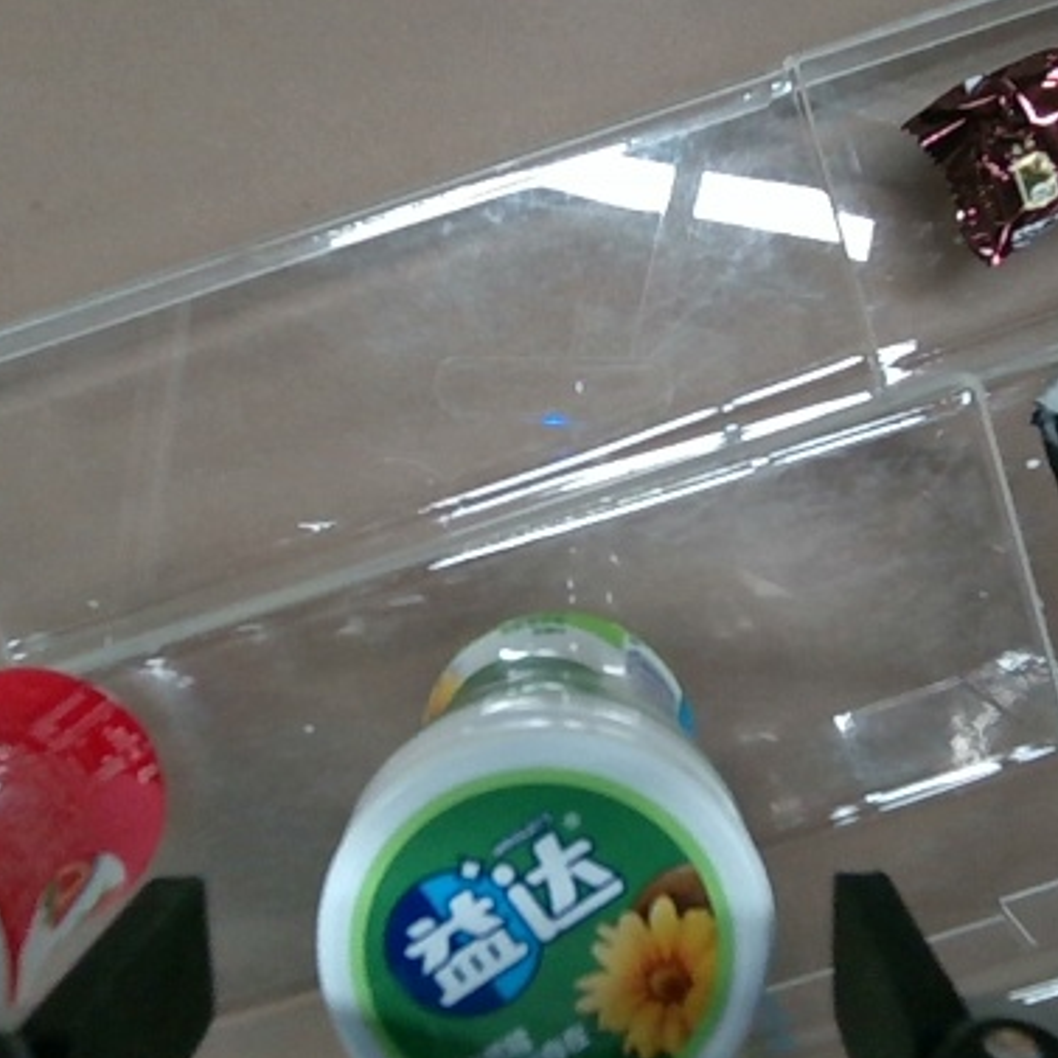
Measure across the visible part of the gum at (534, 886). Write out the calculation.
Actual size ≈ 5.4 cm
Endpoints: (376, 778), (747, 1031)
Size in the image = √((747 - 376)² + (1031 - 778)²) = 449 px
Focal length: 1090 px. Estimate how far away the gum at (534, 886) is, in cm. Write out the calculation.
Depth = focal length · actual size / size in the image = 1090 · 5.4 / 449 = 13.1 cm
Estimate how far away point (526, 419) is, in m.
0.291
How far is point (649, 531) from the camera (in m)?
0.292
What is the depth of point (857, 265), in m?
0.287
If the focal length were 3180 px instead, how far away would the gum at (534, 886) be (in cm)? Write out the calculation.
Depth = focal length · actual size / size in the image = 3180 · 5.4 / 449 = 38.2 cm
